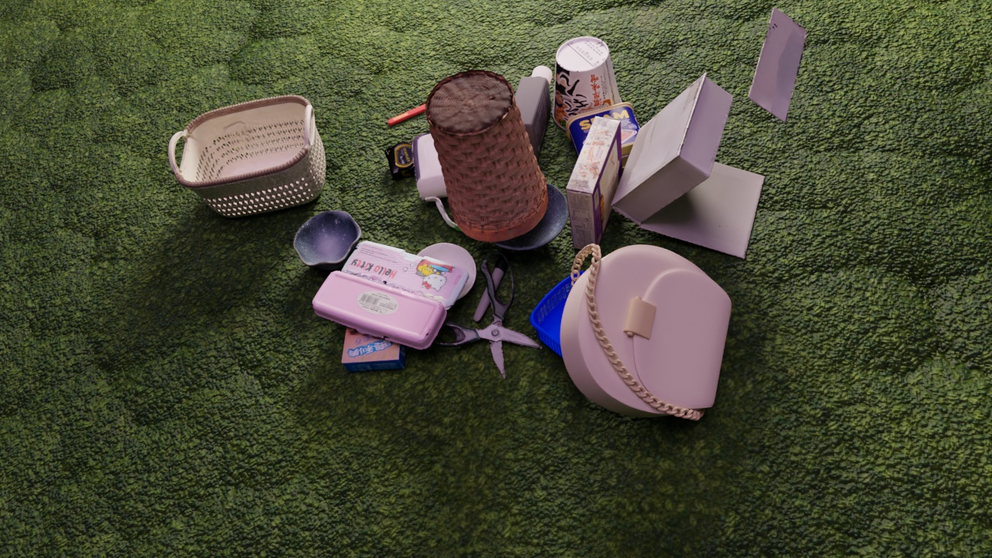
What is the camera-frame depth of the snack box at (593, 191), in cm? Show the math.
Opposite edges: (609, 118), (575, 249)
Physical size across the line of sight ≈ 20.2 cm
Size in pixels = √((609 − 575)² + (249 − 118)²) = 135 px
Focal length ≈ 710 px
Distance = focal length × physical size ÷ size in pixels = 710 × 20.2 ÷ 135 = 106.2 cm
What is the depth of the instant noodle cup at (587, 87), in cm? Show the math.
Opposite edges: (564, 42), (564, 127)
Physical size across the line of sight ≈ 14.4 cm
Size in pixels = 127 − 42 = 85 px
Distance = focal length × physical size ÷ size in pixels = 710 × 14.4 ÷ 85 = 120.3 cm
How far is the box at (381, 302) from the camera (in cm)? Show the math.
Opposite edges: (324, 281), (446, 317)
Physical size across the line of sight ≈ 18.7 cm
Size in pixels = √((446 − 324)² + (317 − 281)²) = 127 px
Distance = focal length × physical size ÷ size in pixels = 710 × 18.7 ÷ 127 = 104.5 cm
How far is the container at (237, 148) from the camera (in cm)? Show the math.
Opposite edges: (167, 157), (326, 157)
Physical size across the line of sight ≈ 27.5 cm
Size in pixels = 326 − 167 = 159 px
Distance = focal length × physical size ÷ size in pixels = 710 × 27.5 ÷ 159 = 122.8 cm
